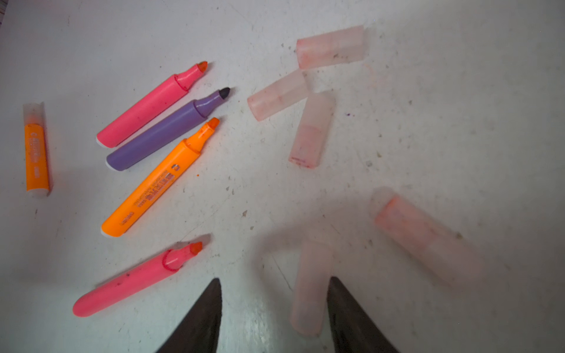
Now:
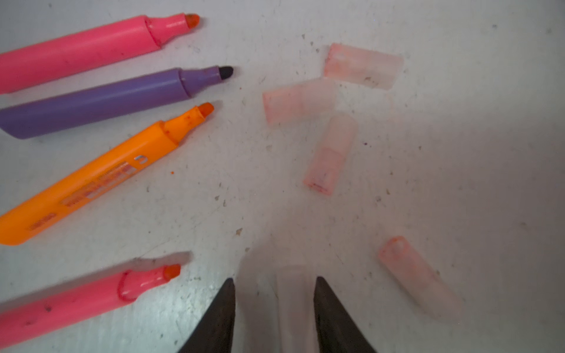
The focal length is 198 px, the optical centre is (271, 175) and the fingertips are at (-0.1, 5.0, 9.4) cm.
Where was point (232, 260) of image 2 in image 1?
[241, 238]
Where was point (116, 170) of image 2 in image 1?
[162, 178]
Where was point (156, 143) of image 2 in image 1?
[183, 154]
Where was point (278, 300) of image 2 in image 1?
[281, 272]
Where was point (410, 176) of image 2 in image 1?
[403, 133]
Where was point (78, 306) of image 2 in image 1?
[143, 274]
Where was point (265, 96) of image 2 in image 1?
[249, 100]
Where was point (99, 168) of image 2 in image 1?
[153, 178]
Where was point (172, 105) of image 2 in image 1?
[195, 127]
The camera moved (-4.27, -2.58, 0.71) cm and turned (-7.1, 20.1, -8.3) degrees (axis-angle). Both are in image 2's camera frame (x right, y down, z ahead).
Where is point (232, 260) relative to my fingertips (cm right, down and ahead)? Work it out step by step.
Match in image 1: (241, 238)
Lens distortion: small
Corrected for the turn = (241, 238) rotated by (7.1, -20.1, 8.3) degrees = (157, 207)
Parallax in x = 157 - 232 = -75 px
Pixels from centre = 157 - 271 = -114 px
Depth = (focal length * move right - pixels from centre * move ahead) / parallax = (198 * (-4.27) - (-114) * 0.71) / (-75) = (-845.46 - (-80.94)) / (-75) = -764.52 / (-75) = 10.2 cm
Right of the camera: about -2.0 cm
Down from the camera: about 4.1 cm
Offset = (right, down, depth) - fingertips = (-2.0, 4.1, 10.2) - (-0.1, 5.0, 9.4) = (-1.9, -0.9, 0.8) cm
Between the fingers? maybe
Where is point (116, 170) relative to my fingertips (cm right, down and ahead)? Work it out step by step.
Match in image 1: (162, 178)
Lens distortion: small
Corrected for the turn = (162, 178) rotated by (7.1, -20.1, 8.3) degrees = (45, 122)
Parallax in x = 45 - 116 = -71 px
Pixels from centre = 45 - 271 = -226 px
Depth = (focal length * move right - pixels from centre * move ahead) / parallax = (198 * (-4.27) - (-226) * 0.71) / (-71) = (-845.46 - (-160.46)) / (-71) = -685 / (-71) = 9.6 cm
Right of the camera = (x - centre x) * depth / focal length = (116 - 271) * 9.6 / 198 = -7.5 cm
Down from the camera = (y - centre y) * depth / focal length = (170 - 175) * 9.6 / 198 = -0.2 cm
Offset = (right, down, depth) - fingertips = (-7.5, -0.2, 9.6) - (-0.1, 5.0, 9.4) = (-7.4, -5.2, 0.2) cm
Between the fingers? no
